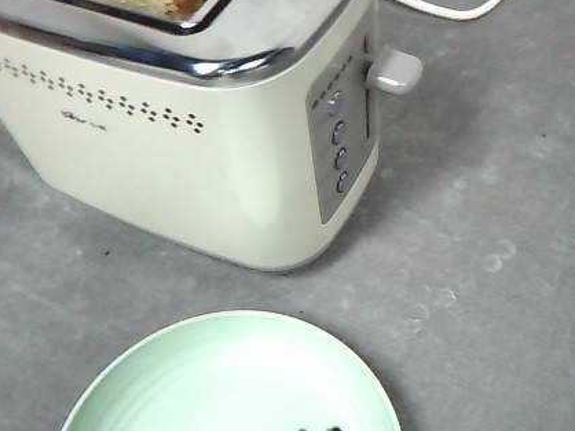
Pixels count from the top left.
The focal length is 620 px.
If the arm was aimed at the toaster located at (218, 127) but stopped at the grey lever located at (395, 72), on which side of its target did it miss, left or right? Right.
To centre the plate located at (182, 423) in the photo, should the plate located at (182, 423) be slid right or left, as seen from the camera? Right.
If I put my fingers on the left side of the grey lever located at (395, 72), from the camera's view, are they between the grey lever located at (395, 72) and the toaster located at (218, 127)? Yes.
